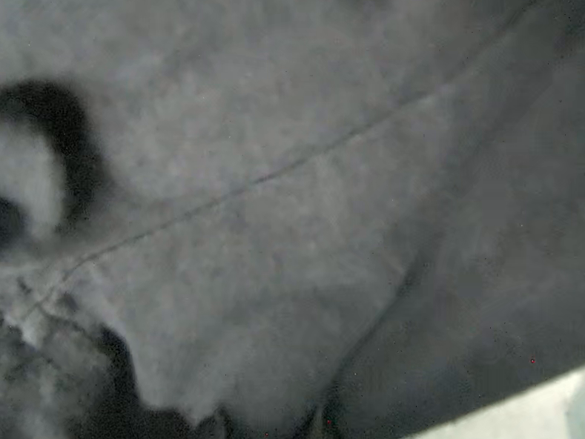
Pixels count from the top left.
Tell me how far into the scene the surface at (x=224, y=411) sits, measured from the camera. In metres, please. 0.10 m
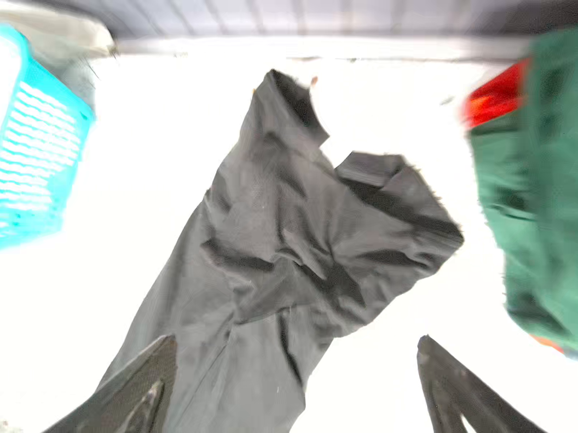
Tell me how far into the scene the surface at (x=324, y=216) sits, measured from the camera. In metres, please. 0.26 m
